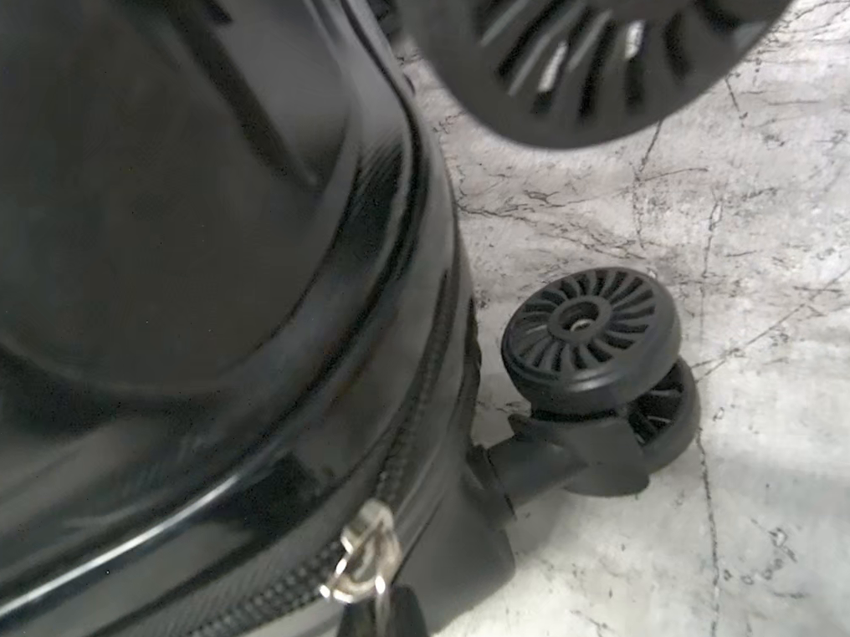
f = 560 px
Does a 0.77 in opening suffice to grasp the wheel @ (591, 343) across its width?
no
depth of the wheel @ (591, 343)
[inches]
6.0 in
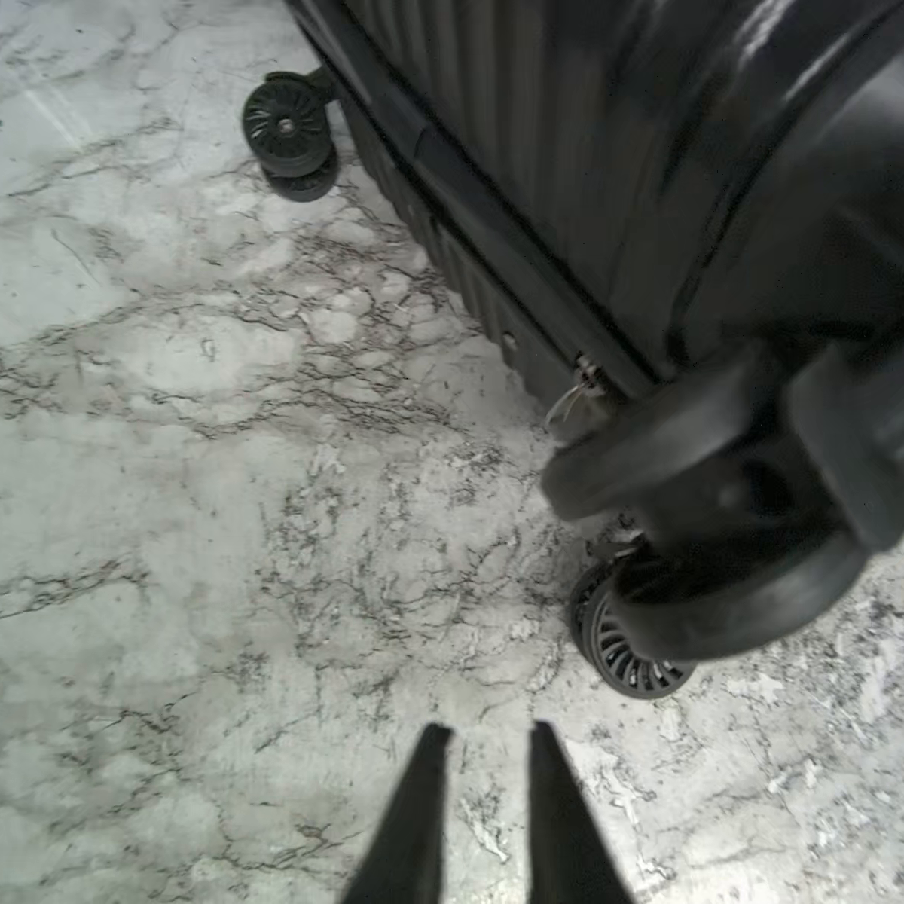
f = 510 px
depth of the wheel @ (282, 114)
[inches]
11.9 in
